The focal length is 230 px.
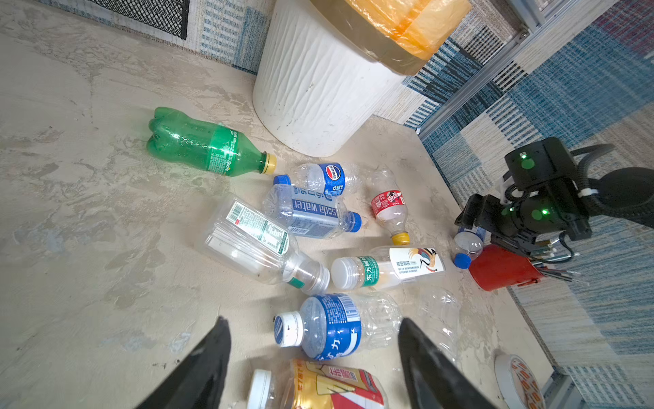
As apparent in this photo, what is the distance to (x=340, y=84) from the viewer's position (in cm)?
33.2

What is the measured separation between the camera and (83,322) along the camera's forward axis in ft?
0.65

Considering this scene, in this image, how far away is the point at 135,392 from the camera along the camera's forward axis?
0.19m

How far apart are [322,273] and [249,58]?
45.5cm

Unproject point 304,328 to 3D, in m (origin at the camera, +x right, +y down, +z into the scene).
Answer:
(-0.011, 0.129, 0.241)

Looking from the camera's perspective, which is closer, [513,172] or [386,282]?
[386,282]

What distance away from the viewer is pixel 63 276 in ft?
0.67

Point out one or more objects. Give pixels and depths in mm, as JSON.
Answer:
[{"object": "white-cap blue-label bottle", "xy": [328, 326], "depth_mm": 240}]

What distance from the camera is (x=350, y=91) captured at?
34.1cm

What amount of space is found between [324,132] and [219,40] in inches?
11.19

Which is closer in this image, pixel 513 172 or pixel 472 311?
pixel 513 172

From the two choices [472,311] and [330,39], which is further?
[472,311]

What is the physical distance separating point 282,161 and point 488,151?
65.7 centimetres

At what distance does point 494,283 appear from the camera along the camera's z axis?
0.52m

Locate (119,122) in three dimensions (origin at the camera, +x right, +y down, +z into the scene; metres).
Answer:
(-0.256, -0.091, 0.300)

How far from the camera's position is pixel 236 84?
17.98 inches

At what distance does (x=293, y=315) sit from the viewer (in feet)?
0.80

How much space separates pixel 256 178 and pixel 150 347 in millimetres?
229
